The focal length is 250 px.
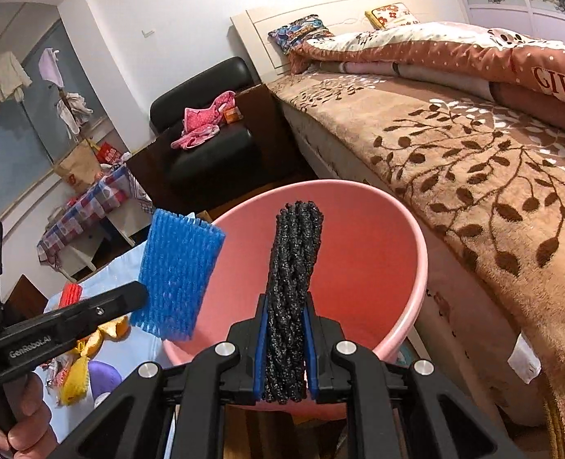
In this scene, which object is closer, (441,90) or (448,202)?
(448,202)

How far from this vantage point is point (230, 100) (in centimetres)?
143.9

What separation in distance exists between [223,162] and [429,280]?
3.940ft

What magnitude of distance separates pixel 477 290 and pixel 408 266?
3.52 inches

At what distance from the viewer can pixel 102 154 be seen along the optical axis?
1676 millimetres

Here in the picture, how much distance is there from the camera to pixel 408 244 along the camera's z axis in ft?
0.56

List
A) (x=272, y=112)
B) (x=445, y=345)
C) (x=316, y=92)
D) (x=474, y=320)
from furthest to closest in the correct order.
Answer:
(x=272, y=112), (x=316, y=92), (x=445, y=345), (x=474, y=320)

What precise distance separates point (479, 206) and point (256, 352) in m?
0.22

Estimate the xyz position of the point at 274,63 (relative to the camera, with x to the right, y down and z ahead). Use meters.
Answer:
(-0.057, -1.171, 1.503)

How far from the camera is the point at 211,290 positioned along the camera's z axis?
24.8cm

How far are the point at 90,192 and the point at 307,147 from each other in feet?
4.52

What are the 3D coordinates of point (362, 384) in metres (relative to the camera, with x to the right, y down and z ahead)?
(0.023, 0.044, 0.059)

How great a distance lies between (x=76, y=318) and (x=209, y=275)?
0.09 meters

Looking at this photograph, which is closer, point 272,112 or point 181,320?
point 181,320

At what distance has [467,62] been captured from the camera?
255 mm

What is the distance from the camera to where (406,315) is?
0.382ft

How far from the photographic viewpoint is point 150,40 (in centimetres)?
133.1

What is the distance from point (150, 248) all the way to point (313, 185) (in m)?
0.17

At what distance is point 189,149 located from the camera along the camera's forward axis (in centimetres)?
136.5

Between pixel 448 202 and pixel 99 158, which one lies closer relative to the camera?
pixel 448 202

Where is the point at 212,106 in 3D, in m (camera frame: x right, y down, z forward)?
(-0.454, -0.792, 1.451)

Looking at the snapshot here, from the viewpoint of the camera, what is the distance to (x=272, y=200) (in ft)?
0.90

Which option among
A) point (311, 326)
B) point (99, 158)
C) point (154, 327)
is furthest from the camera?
point (99, 158)
